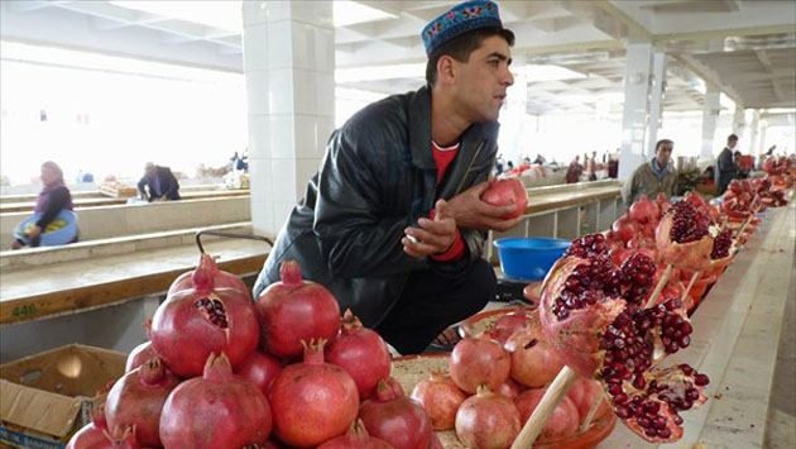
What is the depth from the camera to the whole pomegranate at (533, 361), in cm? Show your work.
Edges: (509, 336), (548, 384)
Real size across the line of sight ≈ 14.4 cm
Size in the image = sqrt((548 - 509)^2 + (384 - 336)^2) = 62 px
Focal length ≈ 530 px
Depth = focal length * real size / size in the image = 530 * 14.4 / 62 = 123.1 cm
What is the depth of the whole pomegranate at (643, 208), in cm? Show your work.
Edges: (631, 218), (656, 203)
Real size across the line of sight ≈ 13.0 cm
Size in the image = sqrt((656 - 631)^2 + (218 - 203)^2) = 29 px
Depth = focal length * real size / size in the image = 530 * 13.0 / 29 = 237.6 cm
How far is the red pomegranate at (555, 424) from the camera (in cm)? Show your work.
Edges: (520, 415), (579, 415)
Real size across the line of sight ≈ 12.2 cm
Size in the image = 579 - 520 = 59 px
Depth = focal length * real size / size in the image = 530 * 12.2 / 59 = 109.6 cm
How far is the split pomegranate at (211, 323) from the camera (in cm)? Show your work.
Edges: (248, 294), (171, 372)
Real size across the line of sight ≈ 14.7 cm
Size in the image = sqrt((248 - 171)^2 + (372 - 294)^2) = 110 px
Depth = focal length * real size / size in the image = 530 * 14.7 / 110 = 70.8 cm
